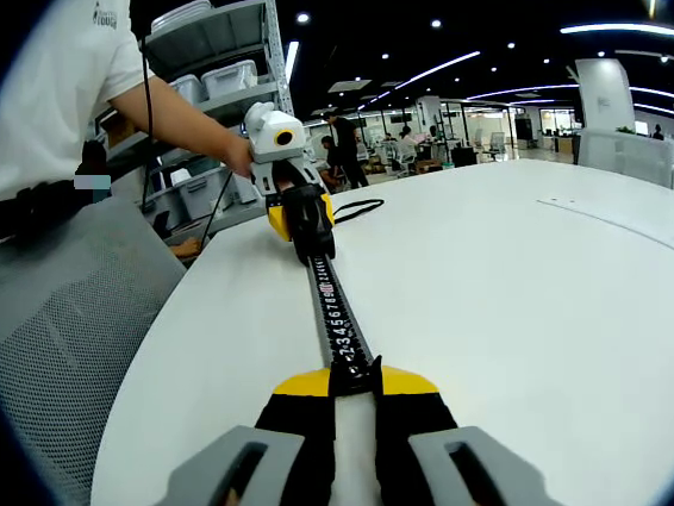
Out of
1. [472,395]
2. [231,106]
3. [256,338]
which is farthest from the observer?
[231,106]

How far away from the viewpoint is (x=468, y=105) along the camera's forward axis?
15.613ft

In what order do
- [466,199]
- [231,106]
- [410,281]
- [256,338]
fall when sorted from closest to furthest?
[256,338] → [410,281] → [466,199] → [231,106]

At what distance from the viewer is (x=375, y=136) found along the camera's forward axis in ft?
18.00

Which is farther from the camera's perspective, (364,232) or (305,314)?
(364,232)

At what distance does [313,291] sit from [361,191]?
467 millimetres

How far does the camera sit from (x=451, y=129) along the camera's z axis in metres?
4.84

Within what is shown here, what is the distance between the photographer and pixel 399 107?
5.30 m

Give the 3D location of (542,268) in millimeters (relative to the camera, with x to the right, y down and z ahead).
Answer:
(174, 14, 162)

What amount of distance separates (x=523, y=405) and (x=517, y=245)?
18.1 centimetres

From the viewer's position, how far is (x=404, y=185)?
60.9 cm

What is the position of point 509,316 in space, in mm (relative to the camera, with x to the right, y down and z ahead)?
(110, 42, 132)

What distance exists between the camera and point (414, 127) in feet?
17.38

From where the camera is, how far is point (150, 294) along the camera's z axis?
0.939 ft

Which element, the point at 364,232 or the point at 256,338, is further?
the point at 364,232

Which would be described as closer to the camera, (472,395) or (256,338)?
(472,395)

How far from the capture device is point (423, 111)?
5.03m

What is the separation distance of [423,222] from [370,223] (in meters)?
0.08

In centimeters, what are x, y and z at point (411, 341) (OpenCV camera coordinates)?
(4.5, 5.4, 14.2)

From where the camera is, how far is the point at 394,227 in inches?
13.06

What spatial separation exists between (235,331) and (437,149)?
517.8 centimetres

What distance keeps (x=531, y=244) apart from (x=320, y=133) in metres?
5.99

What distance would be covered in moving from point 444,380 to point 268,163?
0.33m
